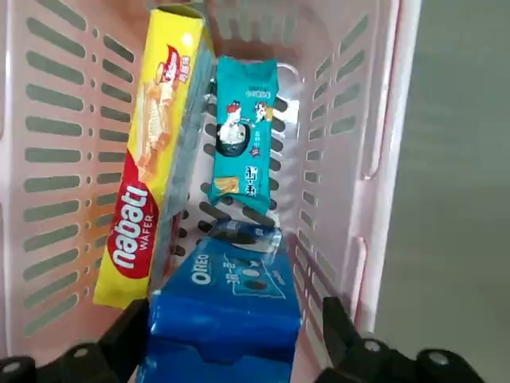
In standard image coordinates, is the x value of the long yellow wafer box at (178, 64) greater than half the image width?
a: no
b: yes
a
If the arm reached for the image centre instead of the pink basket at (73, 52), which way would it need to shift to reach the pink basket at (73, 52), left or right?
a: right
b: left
b
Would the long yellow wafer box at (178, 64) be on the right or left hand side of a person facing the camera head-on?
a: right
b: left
a
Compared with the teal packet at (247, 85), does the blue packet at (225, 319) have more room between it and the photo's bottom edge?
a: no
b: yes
a
